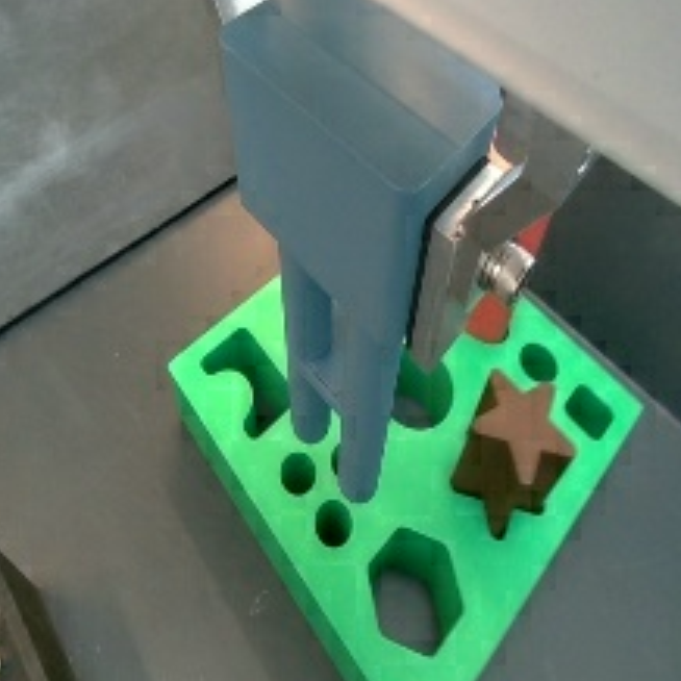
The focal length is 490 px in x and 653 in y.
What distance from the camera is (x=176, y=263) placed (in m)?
0.434

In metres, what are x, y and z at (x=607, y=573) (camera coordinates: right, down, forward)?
(0.178, 0.117, 0.330)

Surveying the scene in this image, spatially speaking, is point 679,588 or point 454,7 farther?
point 679,588

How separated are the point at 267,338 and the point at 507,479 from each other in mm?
170

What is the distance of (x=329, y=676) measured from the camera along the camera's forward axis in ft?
0.946

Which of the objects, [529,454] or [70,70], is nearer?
[529,454]

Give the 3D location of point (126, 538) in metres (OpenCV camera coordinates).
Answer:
(-0.142, 0.099, 0.317)

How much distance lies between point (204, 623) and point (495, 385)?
0.205m

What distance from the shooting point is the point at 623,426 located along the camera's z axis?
12.85 inches

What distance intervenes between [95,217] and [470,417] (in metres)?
0.338

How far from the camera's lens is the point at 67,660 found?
0.278m

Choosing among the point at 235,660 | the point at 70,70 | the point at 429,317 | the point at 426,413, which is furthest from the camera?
the point at 70,70

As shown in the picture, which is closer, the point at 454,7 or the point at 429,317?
the point at 454,7

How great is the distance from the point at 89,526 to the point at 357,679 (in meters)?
0.192

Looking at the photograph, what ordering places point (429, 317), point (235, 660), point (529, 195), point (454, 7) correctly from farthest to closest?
point (235, 660) → point (429, 317) → point (529, 195) → point (454, 7)

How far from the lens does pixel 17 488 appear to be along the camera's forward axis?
327mm

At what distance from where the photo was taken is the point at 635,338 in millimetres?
395

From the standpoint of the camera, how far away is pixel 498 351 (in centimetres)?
34.9

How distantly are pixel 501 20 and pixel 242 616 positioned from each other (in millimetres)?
294

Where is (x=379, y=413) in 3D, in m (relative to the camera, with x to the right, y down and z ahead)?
(0.015, 0.021, 0.184)

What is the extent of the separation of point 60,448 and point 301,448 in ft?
0.602

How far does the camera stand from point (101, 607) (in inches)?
11.66

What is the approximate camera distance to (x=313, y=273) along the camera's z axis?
0.490 ft
